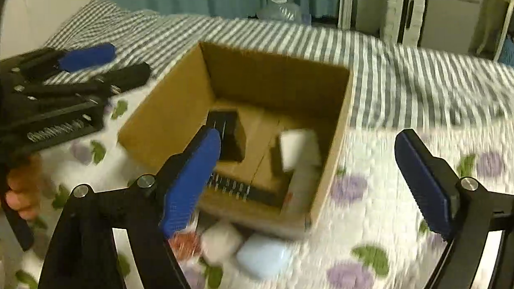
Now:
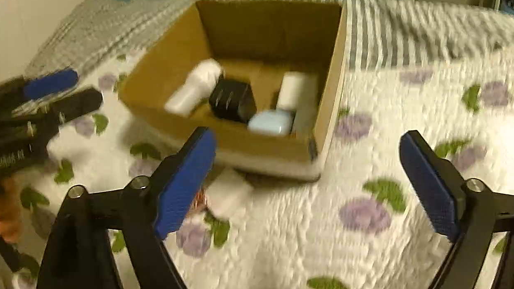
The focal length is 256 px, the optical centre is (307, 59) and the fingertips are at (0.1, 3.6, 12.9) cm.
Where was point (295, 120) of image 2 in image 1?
[291, 180]
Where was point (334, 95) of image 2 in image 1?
[334, 164]
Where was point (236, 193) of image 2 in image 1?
[230, 243]
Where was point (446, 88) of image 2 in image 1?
[443, 155]
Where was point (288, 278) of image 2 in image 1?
out of view
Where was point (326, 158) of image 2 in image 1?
[319, 220]
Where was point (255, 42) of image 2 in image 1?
[258, 89]
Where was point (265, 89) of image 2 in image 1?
[263, 140]
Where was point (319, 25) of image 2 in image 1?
[325, 83]
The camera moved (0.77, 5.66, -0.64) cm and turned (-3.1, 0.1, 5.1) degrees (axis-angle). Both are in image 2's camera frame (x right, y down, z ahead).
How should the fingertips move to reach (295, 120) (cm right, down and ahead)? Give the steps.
In image 1: (291, 180)
Lens distortion: too large to triangulate
Depth by eye ≈ 27.3 cm
Right of the camera = (x − centre x) × depth / focal length = (295 − 307) × 27.3 / 256 = -1.3 cm
Down from the camera = (y − centre y) × depth / focal length = (120 − 59) × 27.3 / 256 = 6.5 cm
From the fingertips = (right, down, depth) − fingertips = (-1.3, 6.5, 27.3) − (0.1, 3.6, 12.9) = (-1.4, 2.9, 14.4) cm
Between the fingers? no
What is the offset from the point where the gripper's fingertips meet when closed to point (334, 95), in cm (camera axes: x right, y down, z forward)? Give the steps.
In image 1: (334, 164)
Lens distortion: too large to triangulate
Depth by eye ≈ 25.7 cm
Right of the camera = (x − centre x) × depth / focal length = (334 − 307) × 25.7 / 256 = 2.7 cm
Down from the camera = (y − centre y) × depth / focal length = (95 − 59) × 25.7 / 256 = 3.6 cm
From the fingertips = (right, down, depth) − fingertips = (2.7, 3.6, 25.7) − (0.1, 3.6, 12.9) = (2.6, 0.0, 12.8) cm
Between the fingers? no
